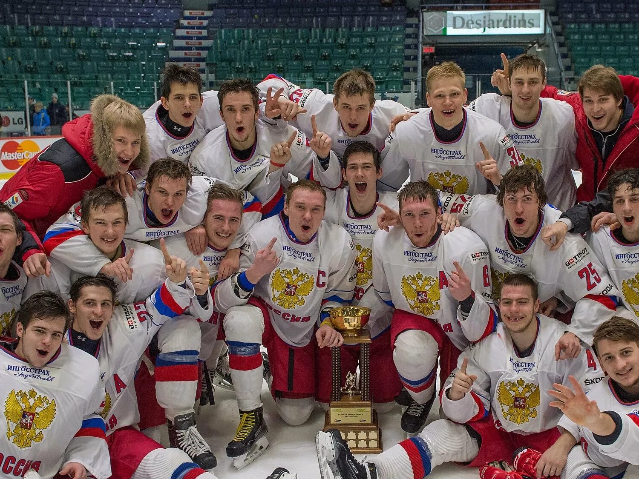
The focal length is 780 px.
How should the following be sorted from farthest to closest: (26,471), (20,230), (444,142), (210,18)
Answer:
(210,18) → (444,142) → (20,230) → (26,471)

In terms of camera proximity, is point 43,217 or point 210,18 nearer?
point 43,217

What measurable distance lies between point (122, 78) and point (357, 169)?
14114mm

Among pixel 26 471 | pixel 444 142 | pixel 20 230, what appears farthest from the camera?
pixel 444 142

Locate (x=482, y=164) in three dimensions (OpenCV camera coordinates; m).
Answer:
(0.82, -0.37, 3.90)

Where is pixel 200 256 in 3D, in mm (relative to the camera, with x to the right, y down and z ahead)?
(-601, 89, 4028)

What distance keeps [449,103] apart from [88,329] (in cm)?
214

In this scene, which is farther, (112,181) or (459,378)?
(112,181)

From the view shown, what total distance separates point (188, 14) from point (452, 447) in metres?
23.2

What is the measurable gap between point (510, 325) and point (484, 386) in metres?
0.31

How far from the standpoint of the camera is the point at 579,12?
76.2ft

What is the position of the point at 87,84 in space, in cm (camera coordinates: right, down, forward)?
(-467, -313, 1635)

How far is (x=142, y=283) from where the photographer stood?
3808 mm

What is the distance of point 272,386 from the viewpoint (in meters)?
4.20

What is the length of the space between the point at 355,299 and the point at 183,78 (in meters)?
1.54

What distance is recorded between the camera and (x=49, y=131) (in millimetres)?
16067

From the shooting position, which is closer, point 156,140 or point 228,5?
point 156,140

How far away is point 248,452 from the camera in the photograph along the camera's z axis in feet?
11.8

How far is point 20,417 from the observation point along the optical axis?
290cm

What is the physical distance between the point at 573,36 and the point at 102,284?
21.2 meters

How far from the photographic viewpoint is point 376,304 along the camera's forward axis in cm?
412

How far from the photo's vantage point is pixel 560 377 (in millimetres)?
3265

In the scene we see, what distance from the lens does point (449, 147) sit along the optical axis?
427 centimetres
